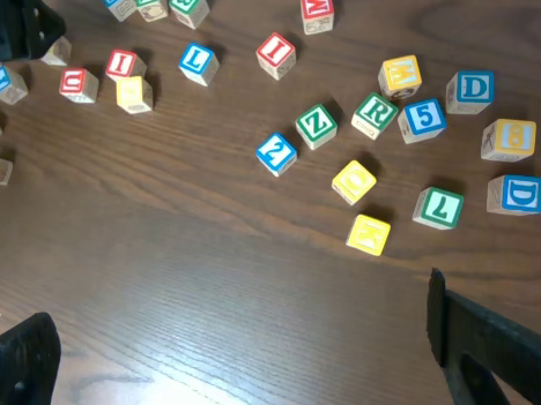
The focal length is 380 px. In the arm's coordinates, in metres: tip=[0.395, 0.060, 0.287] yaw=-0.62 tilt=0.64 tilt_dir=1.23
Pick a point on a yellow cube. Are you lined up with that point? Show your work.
Yellow cube: at (369, 232)
Spot straight below the gripper: (289, 284)
Error right in the image ≈ 0.075 m
Error up in the image ≈ 0.048 m
Image right, in the arm's axes = (cos(yaw), sin(yaw)) = (cos(-0.62), sin(-0.62)) = (0.814, -0.581)
Image up, in the arm's axes = (-sin(yaw), cos(yaw)) = (0.581, 0.814)
Move = error right * image right + error up * image up = 0.075 * (0.814, -0.581) + 0.048 * (0.581, 0.814) = (0.089, -0.005) m
Target = tip + move = (0.395, 0.060) + (0.089, -0.005) = (0.484, 0.055) m
Distance to move = sqrt(0.089^2 + (-0.005)^2) = 0.089 m
Lined up (within 0.02 m)? 0.089 >= 0.02, so no
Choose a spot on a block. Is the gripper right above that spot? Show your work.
Block: at (508, 137)
Spot straight below the gripper: (289, 284)
Error right in the image ≈ 0.196 m
Error up in the image ≈ 0.131 m
Image right, in the arm's axes = (cos(yaw), sin(yaw)) = (cos(-0.62), sin(-0.62)) = (0.814, -0.581)
Image up, in the arm's axes = (-sin(yaw), cos(yaw)) = (0.581, 0.814)
Move = error right * image right + error up * image up = 0.196 * (0.814, -0.581) + 0.131 * (0.581, 0.814) = (0.236, -0.007) m
Target = tip + move = (0.395, 0.060) + (0.236, -0.007) = (0.631, 0.053) m
Distance to move = sqrt(0.236^2 + (-0.007)^2) = 0.236 m
Lined up (within 0.02 m)? 0.236 >= 0.02, so no
